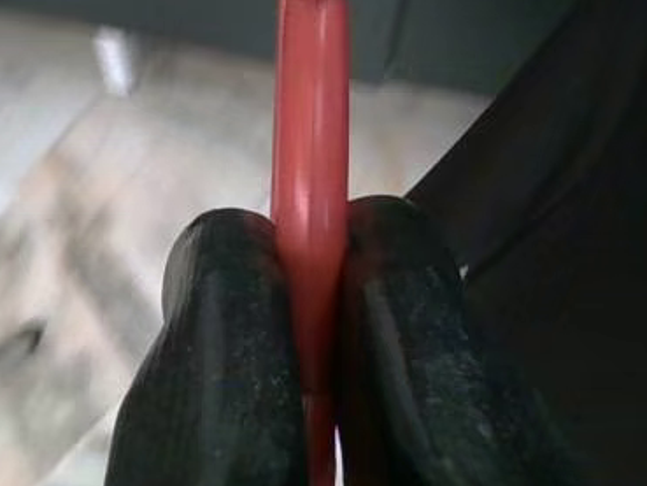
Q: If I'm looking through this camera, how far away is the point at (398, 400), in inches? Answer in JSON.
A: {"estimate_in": 2.5}
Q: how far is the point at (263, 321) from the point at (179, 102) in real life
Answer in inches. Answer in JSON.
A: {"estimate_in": 38.9}
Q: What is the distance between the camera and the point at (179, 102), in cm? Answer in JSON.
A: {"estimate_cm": 101.4}
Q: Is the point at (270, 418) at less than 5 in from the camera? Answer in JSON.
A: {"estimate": true}
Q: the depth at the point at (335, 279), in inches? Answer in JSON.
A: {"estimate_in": 3.3}
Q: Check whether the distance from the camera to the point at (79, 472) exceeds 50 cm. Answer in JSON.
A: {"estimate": true}
